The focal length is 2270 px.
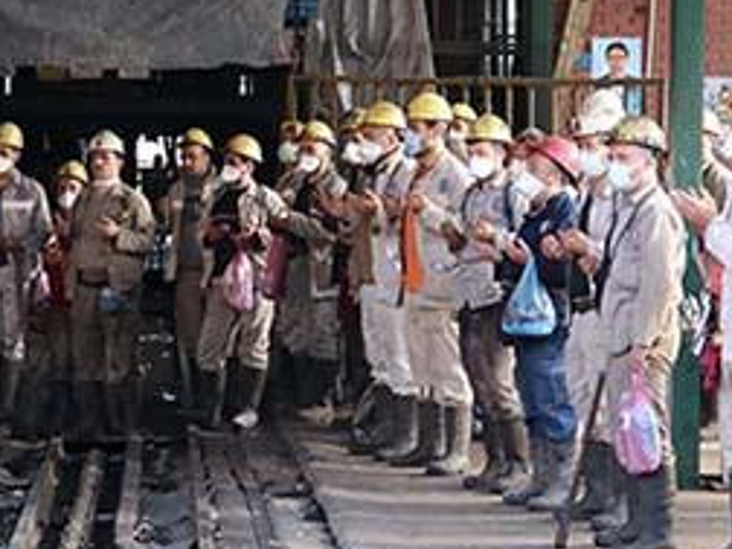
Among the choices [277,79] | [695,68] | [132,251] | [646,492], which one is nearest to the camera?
[646,492]

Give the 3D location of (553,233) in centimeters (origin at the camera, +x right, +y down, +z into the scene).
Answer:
(95, -21, 1142)

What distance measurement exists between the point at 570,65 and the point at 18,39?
4023mm

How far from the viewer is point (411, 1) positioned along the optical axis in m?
17.0

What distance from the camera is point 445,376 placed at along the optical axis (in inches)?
523

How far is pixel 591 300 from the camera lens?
1101 cm

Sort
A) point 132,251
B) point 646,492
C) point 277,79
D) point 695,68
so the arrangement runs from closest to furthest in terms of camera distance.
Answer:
point 646,492 < point 695,68 < point 132,251 < point 277,79

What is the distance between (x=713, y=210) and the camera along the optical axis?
9947 millimetres

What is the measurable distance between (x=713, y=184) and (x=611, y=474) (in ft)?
9.09

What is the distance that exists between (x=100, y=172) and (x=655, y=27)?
14.0 ft

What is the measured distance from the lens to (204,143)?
15.9m

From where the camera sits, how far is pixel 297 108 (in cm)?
1747

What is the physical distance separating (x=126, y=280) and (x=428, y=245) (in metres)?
3.08

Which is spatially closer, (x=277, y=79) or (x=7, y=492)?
(x=7, y=492)

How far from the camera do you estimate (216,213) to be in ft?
50.8

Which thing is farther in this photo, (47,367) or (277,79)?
(277,79)

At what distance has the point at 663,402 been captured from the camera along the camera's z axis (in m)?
10.3

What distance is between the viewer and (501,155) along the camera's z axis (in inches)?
501

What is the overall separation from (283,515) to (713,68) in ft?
20.9

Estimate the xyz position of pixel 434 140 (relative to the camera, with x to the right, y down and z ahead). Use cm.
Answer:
(40, -79, 1335)

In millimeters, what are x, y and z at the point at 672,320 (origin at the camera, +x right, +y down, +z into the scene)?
(1401, 213, 10312)

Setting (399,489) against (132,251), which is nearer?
(399,489)

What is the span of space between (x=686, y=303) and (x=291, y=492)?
2.46 meters
